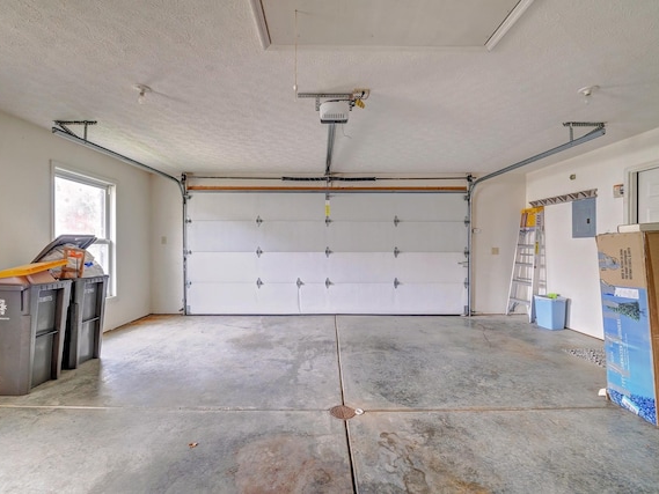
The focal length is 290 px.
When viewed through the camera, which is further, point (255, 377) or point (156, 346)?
point (156, 346)

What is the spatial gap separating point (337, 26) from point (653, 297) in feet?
9.09

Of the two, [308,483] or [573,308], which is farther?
[573,308]

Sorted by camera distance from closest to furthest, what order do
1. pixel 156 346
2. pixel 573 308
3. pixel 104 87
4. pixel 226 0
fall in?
pixel 226 0 < pixel 104 87 < pixel 156 346 < pixel 573 308

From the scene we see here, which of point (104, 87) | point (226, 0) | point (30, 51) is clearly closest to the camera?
point (226, 0)

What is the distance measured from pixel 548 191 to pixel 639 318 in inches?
129

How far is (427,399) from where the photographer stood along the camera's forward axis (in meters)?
2.39

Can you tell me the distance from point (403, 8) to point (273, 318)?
4.43m

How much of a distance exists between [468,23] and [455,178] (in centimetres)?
390

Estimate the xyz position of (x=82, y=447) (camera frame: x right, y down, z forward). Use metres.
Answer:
(-1.54, 1.25, 1.72)

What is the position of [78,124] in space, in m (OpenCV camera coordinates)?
(-2.62, -1.28, 2.86)

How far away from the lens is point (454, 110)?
2759 mm

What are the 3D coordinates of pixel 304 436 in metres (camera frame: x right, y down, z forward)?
(-0.17, 1.24, 1.87)

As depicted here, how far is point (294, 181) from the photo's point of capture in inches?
201

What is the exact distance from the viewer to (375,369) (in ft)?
9.68

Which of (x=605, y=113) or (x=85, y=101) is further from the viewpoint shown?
(x=605, y=113)

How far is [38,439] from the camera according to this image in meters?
1.78

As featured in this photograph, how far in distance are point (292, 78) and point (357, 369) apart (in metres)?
2.70

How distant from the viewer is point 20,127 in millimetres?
2767

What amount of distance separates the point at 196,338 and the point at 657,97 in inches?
213

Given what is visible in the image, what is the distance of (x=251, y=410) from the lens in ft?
7.10

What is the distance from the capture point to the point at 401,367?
303 centimetres

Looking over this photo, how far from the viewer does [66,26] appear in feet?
5.17
